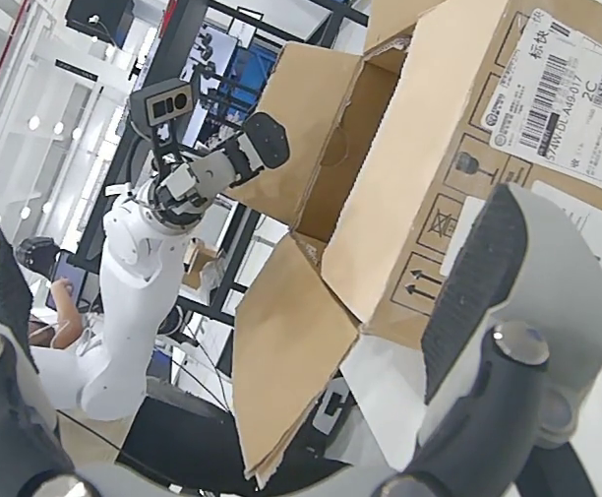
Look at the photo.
Which is further into the scene, the spot at pixel <495, 381> or the spot at pixel <328, 334>?
spot at pixel <328, 334>
From this vantage point, how far off is the spot at pixel <411, 113> (mm)? Digits only.
329
camera to the spot at pixel <362, 108> distance pls
Give it in mm. Digits only.
582
Does the gap between the lens and the spot at pixel <28, 377> exceed 30 millimetres?
Yes.
What's the range from the camera to the spot at pixel <577, 143> (mm)? Digits only.
286
